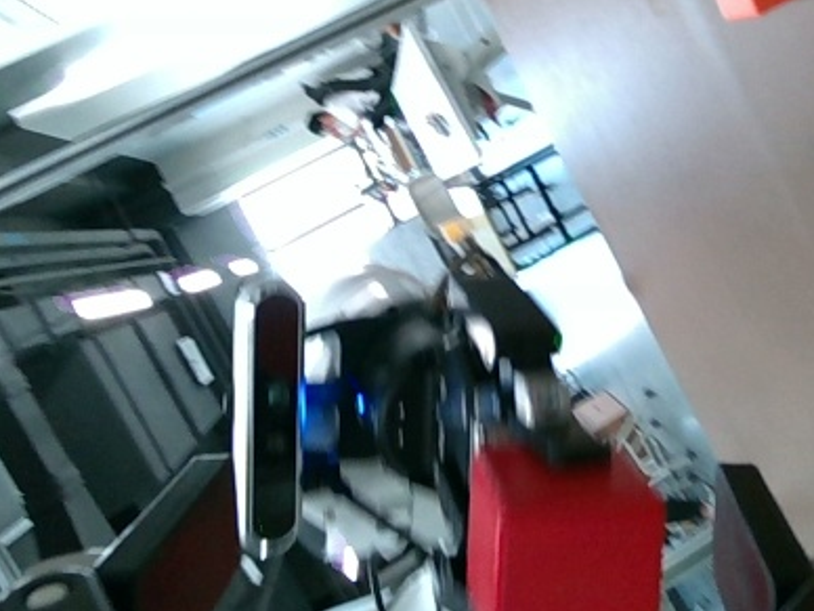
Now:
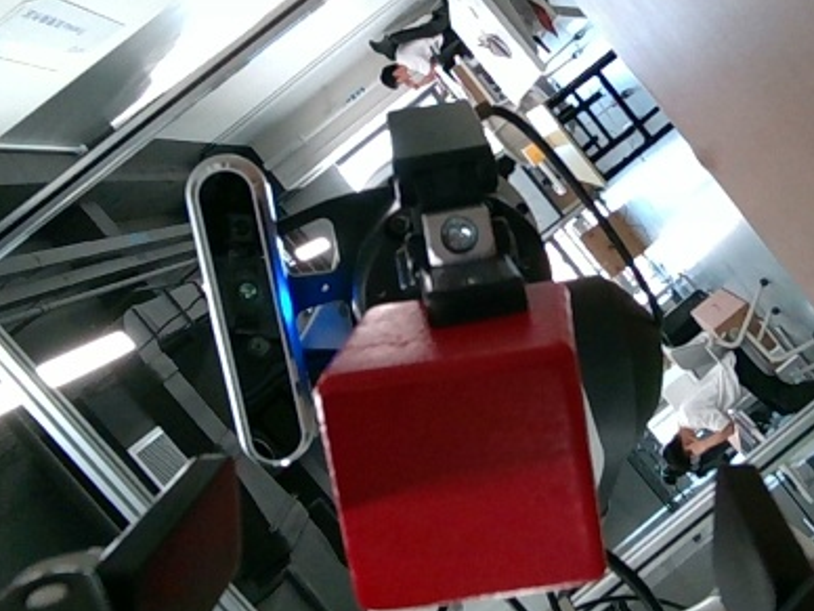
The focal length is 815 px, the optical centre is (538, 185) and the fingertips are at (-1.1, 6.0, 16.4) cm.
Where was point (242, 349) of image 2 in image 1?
[263, 446]
